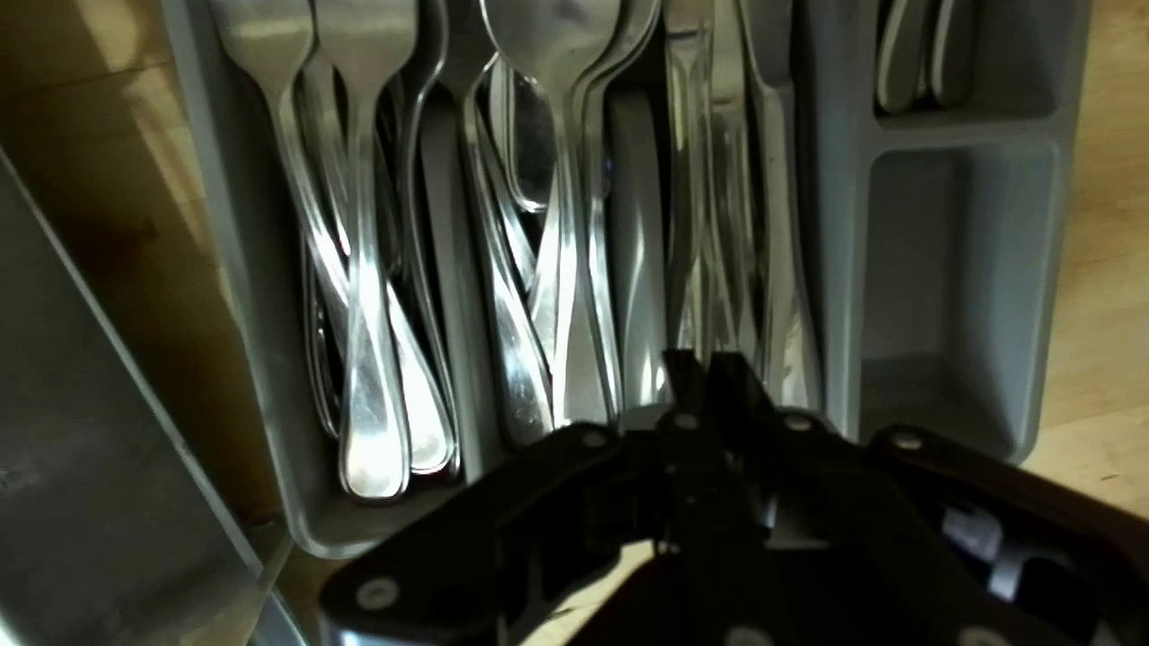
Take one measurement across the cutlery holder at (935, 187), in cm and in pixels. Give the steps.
Actual span ≈ 8.1 cm
Edges: (802, 231), (1063, 231)
Span in pixels = 1063 − 802 = 261 px
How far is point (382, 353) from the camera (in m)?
0.201
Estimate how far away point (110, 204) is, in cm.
21.4
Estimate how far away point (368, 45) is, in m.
0.170
